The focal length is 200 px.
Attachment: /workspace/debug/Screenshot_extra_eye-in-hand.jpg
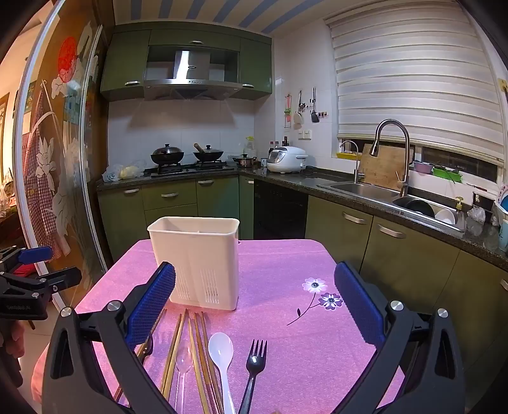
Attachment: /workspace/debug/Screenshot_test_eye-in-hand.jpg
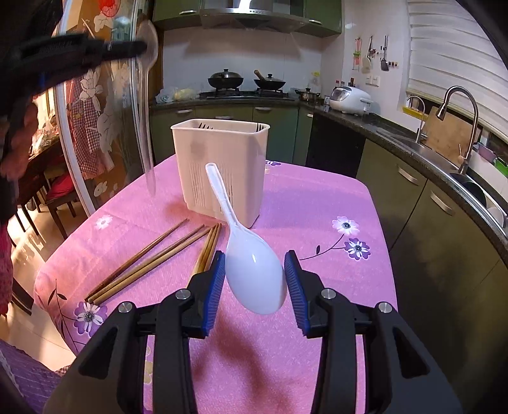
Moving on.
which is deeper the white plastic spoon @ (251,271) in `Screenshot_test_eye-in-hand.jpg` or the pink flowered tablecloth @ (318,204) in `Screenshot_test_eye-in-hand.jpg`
The pink flowered tablecloth, I'd say.
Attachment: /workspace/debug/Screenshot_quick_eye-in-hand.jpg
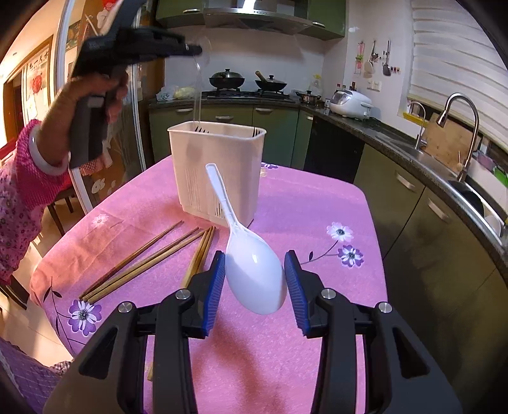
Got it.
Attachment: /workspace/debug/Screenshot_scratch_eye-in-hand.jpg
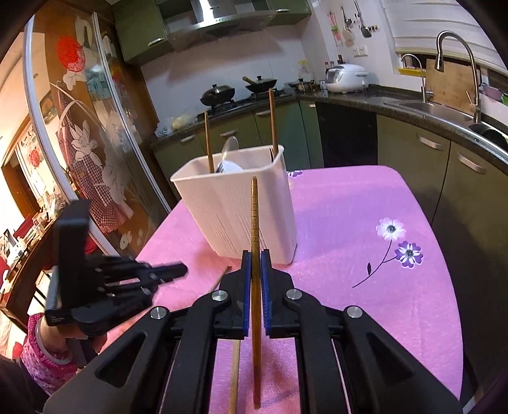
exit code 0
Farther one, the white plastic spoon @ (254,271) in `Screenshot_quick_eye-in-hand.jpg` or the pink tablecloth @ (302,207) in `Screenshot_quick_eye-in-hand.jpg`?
The pink tablecloth, by depth.
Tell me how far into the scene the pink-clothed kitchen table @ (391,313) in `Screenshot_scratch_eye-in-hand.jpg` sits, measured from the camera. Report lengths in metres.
That's 0.165 metres.
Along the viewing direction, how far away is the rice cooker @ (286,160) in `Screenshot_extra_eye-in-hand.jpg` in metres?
Maybe 1.457 metres.
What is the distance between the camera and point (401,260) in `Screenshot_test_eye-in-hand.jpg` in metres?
That's 0.624 metres.
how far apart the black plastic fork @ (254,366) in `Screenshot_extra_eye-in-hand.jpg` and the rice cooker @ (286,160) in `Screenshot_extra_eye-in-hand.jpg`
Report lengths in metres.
Roughly 1.410 metres.
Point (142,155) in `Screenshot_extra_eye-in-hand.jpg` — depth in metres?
Estimated at 1.783 metres.
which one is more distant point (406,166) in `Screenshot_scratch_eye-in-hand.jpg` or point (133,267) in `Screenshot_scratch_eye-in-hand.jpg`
point (406,166) in `Screenshot_scratch_eye-in-hand.jpg`
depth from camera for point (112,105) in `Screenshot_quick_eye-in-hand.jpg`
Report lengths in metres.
About 0.148 metres from the camera.
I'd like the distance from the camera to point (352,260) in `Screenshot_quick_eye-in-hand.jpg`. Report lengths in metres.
The camera is 0.283 metres from point (352,260) in `Screenshot_quick_eye-in-hand.jpg`.
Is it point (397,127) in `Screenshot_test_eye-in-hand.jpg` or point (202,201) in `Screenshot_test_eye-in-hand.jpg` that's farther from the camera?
Point (397,127) in `Screenshot_test_eye-in-hand.jpg` is farther.
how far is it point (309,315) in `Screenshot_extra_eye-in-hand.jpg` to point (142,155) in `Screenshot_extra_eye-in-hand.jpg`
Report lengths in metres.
The distance is about 2.090 metres.
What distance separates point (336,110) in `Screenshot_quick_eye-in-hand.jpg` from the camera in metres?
Close to 1.199 metres.
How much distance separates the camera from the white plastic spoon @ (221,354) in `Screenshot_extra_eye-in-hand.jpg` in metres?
It's 0.223 metres away.
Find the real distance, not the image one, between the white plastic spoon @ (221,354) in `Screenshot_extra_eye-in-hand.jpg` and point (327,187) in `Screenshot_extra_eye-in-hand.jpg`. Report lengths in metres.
They're about 0.958 metres apart.
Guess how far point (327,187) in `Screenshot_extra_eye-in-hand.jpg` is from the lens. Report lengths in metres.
It's 1.003 metres away.
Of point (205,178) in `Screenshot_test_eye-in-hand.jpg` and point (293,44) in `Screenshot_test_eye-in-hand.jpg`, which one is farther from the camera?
Point (293,44) in `Screenshot_test_eye-in-hand.jpg`, by depth.
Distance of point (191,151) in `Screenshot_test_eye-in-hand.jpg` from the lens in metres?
It's roughly 0.273 metres from the lens.
